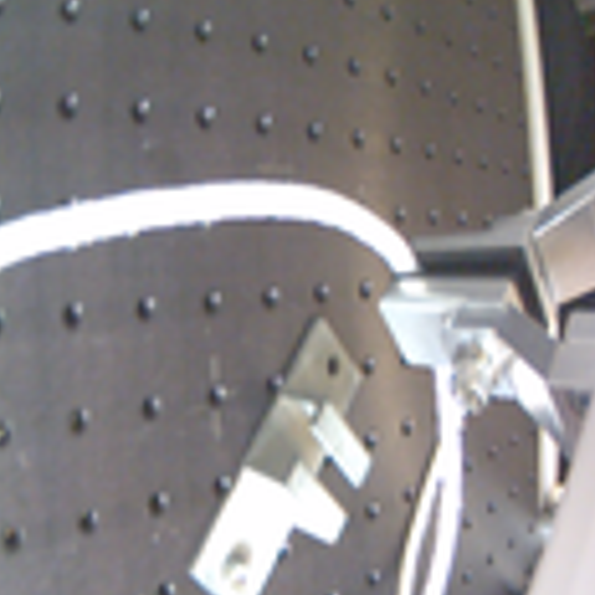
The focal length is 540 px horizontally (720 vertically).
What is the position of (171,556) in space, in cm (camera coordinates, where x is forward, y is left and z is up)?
(18.3, 4.5, -7.0)

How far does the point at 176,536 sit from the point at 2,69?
5.29 inches

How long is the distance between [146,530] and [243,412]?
0.050 metres

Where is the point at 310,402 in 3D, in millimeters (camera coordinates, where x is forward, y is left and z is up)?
(194, -5, -29)

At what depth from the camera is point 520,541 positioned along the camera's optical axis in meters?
0.333

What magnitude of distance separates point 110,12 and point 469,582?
29.2 centimetres

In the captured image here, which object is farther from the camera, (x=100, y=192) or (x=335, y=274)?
(x=335, y=274)

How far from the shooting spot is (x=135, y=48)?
7.00 inches

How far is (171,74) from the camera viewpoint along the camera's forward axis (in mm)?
187

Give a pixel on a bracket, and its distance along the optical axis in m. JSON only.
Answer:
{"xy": [289, 469], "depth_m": 0.185}

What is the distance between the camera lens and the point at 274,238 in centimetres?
21.3

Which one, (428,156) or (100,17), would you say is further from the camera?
(428,156)

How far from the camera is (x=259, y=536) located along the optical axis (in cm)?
20.3

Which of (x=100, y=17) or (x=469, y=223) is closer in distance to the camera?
(x=100, y=17)

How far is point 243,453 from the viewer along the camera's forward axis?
20.3cm

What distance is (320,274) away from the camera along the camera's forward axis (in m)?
0.227

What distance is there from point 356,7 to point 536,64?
190 mm

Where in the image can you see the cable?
(176, 212)

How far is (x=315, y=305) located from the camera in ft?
0.741
